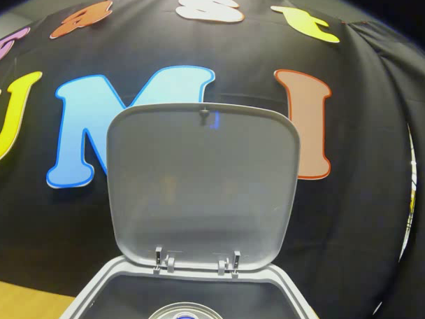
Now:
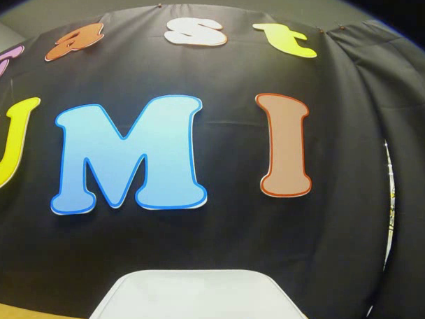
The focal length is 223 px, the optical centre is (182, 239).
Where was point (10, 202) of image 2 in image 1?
[6, 177]
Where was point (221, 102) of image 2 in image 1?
[236, 75]
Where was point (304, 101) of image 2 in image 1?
[326, 81]
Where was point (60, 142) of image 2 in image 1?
[59, 113]
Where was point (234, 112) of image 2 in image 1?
[250, 85]
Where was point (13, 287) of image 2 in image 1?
[10, 264]
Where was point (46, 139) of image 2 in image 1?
[45, 112]
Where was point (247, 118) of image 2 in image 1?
[265, 93]
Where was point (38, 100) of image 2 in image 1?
[39, 74]
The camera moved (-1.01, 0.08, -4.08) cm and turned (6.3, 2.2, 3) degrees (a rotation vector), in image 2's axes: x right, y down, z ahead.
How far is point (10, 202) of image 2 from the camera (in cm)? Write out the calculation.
In image 1: (6, 177)
Lens distortion: too large to triangulate
Depth by eye ≈ 45.0 cm
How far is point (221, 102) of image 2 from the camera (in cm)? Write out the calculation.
In image 1: (236, 75)
Lens distortion: too large to triangulate
Depth by eye ≈ 41.9 cm
